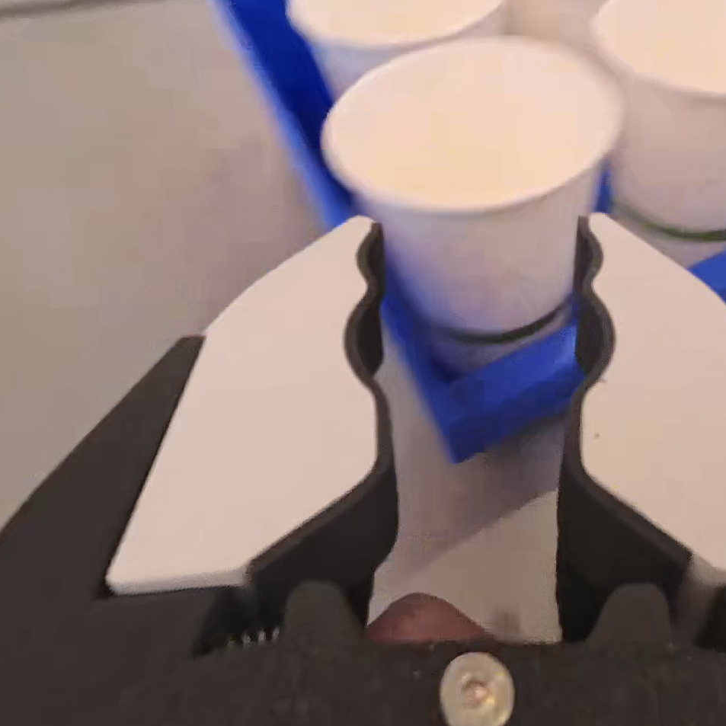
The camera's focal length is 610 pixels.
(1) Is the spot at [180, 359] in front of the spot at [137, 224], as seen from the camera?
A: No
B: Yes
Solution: B
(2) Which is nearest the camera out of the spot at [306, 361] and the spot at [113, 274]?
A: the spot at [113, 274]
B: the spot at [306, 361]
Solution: B
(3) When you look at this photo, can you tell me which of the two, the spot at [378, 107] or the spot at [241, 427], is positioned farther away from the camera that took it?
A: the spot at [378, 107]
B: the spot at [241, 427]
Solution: A
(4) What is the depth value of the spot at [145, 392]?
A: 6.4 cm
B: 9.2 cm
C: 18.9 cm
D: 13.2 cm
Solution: B
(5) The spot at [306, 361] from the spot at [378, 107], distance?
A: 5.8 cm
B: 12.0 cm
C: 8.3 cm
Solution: B
